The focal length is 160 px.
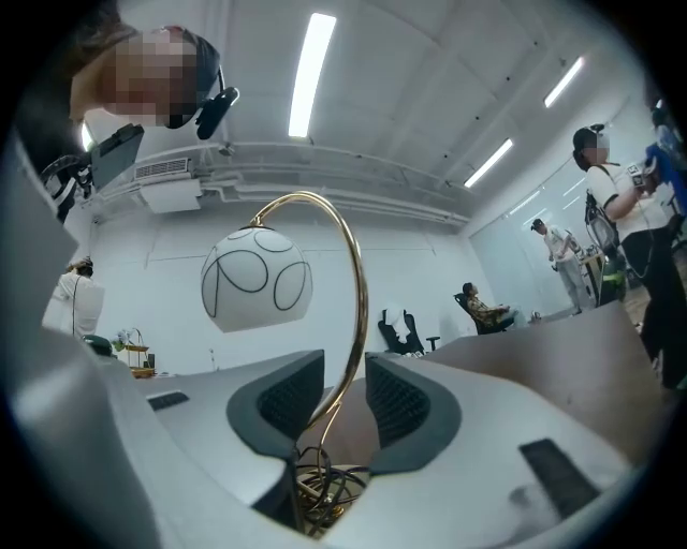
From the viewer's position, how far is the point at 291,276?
15.1 centimetres

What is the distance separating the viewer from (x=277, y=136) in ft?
6.075

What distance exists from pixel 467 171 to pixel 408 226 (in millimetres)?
1966

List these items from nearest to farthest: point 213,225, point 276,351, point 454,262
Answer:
point 276,351
point 213,225
point 454,262

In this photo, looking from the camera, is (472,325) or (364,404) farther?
(472,325)

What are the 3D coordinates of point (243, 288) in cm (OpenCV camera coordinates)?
(-8.5, 1.5, 12.2)

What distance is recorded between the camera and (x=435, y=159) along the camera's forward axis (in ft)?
8.766

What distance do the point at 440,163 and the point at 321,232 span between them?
2.967m

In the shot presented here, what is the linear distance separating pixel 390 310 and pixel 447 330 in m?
1.317

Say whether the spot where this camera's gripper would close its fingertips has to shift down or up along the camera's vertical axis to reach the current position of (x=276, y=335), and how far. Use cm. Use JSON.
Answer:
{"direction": "down", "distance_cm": 68.4}

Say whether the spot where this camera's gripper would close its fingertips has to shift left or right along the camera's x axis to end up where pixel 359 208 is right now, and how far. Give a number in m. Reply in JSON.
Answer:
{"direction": "right", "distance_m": 0.234}

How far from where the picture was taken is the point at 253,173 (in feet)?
7.204

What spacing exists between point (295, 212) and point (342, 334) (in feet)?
6.508

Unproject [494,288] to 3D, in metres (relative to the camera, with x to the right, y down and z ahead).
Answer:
(3.453, 0.401, 2.928)

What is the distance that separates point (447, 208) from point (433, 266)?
183.9 centimetres

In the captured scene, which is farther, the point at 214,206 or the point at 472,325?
the point at 472,325

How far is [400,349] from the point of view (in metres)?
1.860

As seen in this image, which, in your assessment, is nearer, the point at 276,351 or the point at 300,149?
the point at 276,351

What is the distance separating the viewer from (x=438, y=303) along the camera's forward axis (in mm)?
2643

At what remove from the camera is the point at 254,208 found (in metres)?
2.281

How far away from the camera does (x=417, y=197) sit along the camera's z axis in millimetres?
3341

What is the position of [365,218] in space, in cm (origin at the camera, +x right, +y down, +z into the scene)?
(38.8, -100.1, 291.5)

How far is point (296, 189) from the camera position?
6.293 ft

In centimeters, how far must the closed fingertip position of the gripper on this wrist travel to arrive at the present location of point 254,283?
8.3

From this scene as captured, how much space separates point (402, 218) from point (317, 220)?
1859mm

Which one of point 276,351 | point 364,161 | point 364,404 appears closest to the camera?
point 364,404

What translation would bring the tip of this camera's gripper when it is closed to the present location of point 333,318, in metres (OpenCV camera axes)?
(-0.139, 0.552, 1.899)
